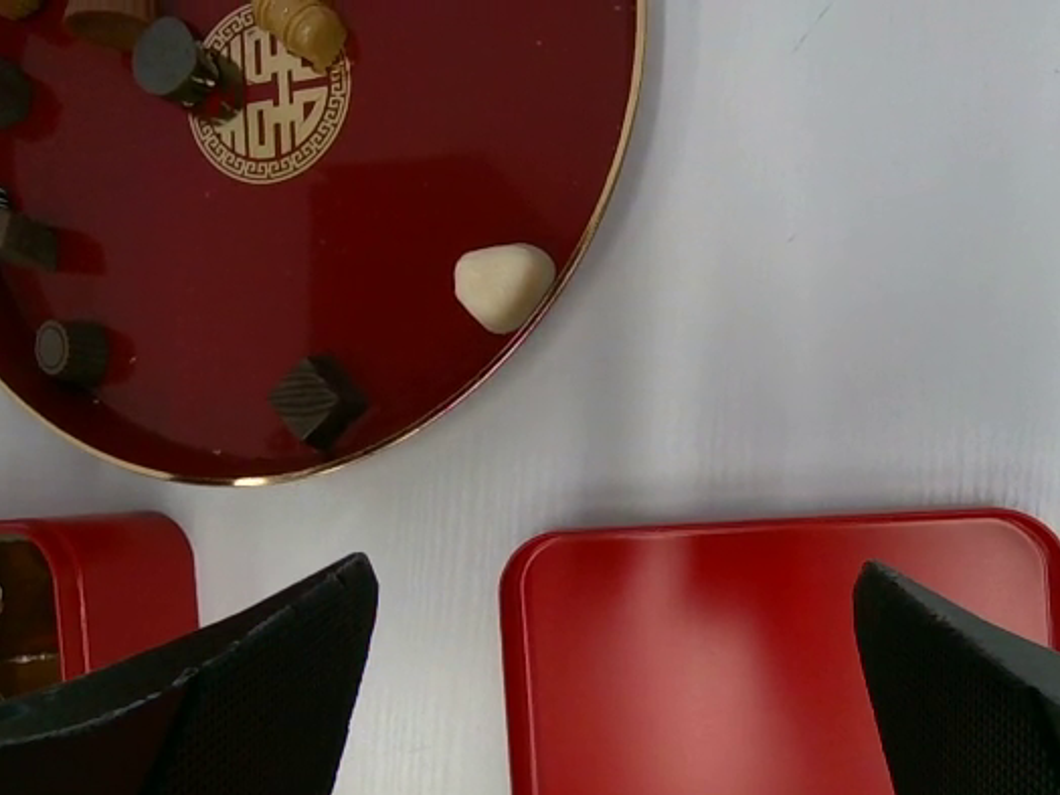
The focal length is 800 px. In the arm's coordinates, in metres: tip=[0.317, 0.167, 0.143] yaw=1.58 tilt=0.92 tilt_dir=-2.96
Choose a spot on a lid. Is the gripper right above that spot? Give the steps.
Lid: at (785, 749)
Where the gripper would land: (697, 546)
Gap right in the image ≈ 0.030 m
Gap up in the image ≈ -0.067 m
Image right, in the arm's axes = (cos(yaw), sin(yaw)) = (cos(1.58), sin(1.58)) = (-0.009, 1.000)
Image up, in the arm's axes = (-sin(yaw), cos(yaw)) = (-1.000, -0.009)
Move = gap right * image right + gap up * image up = 0.030 * (-0.009, 1.000) + (-0.067) * (-1.000, -0.009) = (0.067, 0.031) m
Goal = tip + move = (0.317, 0.167) + (0.067, 0.031) = (0.384, 0.198) m
Length of the move = sqrt(0.067^2 + 0.031^2) = 0.074 m
Lined up (within 0.02 m)? 0.074 >= 0.02, so no
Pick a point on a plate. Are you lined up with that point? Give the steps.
Plate: at (442, 144)
Where the gripper would land: (697, 546)
Gap right in the image ≈ -0.092 m
Gap up in the image ≈ 0.143 m
Image right, in the arm's axes = (cos(yaw), sin(yaw)) = (cos(1.58), sin(1.58)) = (-0.009, 1.000)
Image up, in the arm's axes = (-sin(yaw), cos(yaw)) = (-1.000, -0.009)
Move = gap right * image right + gap up * image up = -0.092 * (-0.009, 1.000) + 0.143 * (-1.000, -0.009) = (-0.142, -0.093) m
Goal = tip + move = (0.317, 0.167) + (-0.142, -0.093) = (0.175, 0.074) m
Length of the move = sqrt((-0.142)^2 + (-0.093)^2) = 0.170 m
Lined up (within 0.02 m)? 0.170 >= 0.02, so no
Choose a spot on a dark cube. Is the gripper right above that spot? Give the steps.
Dark cube: at (314, 393)
Where the gripper would land: (697, 546)
Gap right in the image ≈ -0.134 m
Gap up in the image ≈ 0.052 m
Image right, in the arm's axes = (cos(yaw), sin(yaw)) = (cos(1.58), sin(1.58)) = (-0.009, 1.000)
Image up, in the arm's axes = (-sin(yaw), cos(yaw)) = (-1.000, -0.009)
Move = gap right * image right + gap up * image up = -0.134 * (-0.009, 1.000) + 0.052 * (-1.000, -0.009) = (-0.051, -0.134) m
Goal = tip + move = (0.317, 0.167) + (-0.051, -0.134) = (0.266, 0.033) m
Length of the move = sqrt((-0.051)^2 + (-0.134)^2) = 0.143 m
Lined up (within 0.02 m)? 0.143 >= 0.02, so no
